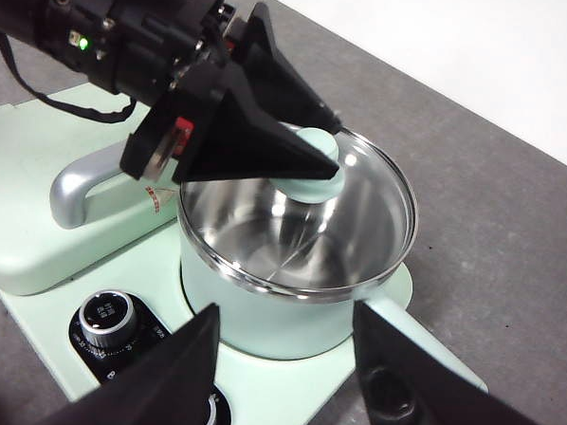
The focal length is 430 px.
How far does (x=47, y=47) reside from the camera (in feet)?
0.679

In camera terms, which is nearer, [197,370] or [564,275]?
[197,370]

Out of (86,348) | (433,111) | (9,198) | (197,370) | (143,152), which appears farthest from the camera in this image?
(433,111)

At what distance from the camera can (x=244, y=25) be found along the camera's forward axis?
252 mm

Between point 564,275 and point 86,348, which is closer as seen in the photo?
point 86,348

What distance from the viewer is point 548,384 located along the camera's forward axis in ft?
1.239

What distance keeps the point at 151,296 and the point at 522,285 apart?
373 millimetres

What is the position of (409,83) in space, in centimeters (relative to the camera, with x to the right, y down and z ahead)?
(20.4, -21.0, 69.6)

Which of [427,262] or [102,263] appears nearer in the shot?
[102,263]

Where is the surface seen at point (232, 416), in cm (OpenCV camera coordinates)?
(-3.2, 12.8, 26.8)

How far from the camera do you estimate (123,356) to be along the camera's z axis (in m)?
0.281

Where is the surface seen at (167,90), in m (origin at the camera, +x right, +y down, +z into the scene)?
(-0.055, -0.058, 0.204)

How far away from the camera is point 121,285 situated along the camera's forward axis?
1.038 ft

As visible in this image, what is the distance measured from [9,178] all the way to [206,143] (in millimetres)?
204

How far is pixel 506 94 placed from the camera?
2.057 feet

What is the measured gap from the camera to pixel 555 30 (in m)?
0.549

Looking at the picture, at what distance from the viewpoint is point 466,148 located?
598mm

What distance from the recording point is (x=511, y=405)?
1.182 ft

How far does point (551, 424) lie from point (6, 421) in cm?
42.0

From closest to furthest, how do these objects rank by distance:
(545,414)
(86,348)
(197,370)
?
(197,370), (86,348), (545,414)

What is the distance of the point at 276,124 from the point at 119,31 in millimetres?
83

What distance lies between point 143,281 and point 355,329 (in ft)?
0.789

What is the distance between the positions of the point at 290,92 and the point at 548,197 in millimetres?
449
